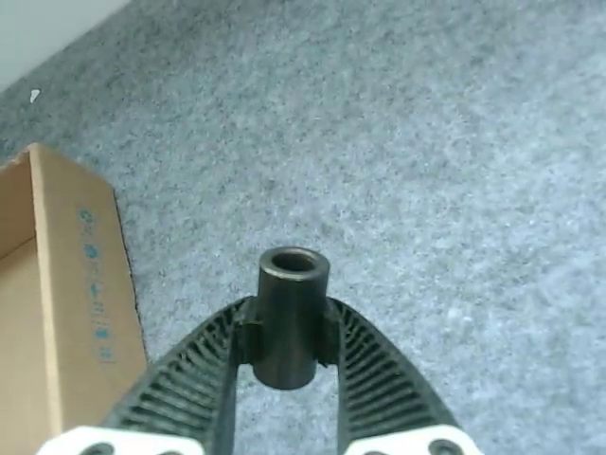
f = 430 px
How far is it from the cardboard box at [57, 285] over to the spot at [542, 353] in centimetres? No need to be exact.
Answer:
19 cm
Is the cardboard box at [57, 285] more remote from the camera than the spot at [302, 42]?
Answer:
no
Which is closest to the camera between the spot at [542, 353] and the spot at [129, 53]?
Answer:
the spot at [542, 353]
How much farther away does the spot at [225, 63] sit than the spot at [581, 271] in centimetres? No need to be exact.
Answer:
11 cm
Range to the spot at [231, 287] in centimetres? No need to be exact.
Answer:
21 cm
I want to know how far the spot at [133, 345] is from the camera. Give it in centimetres. No need to be exact.
Answer:
21 cm
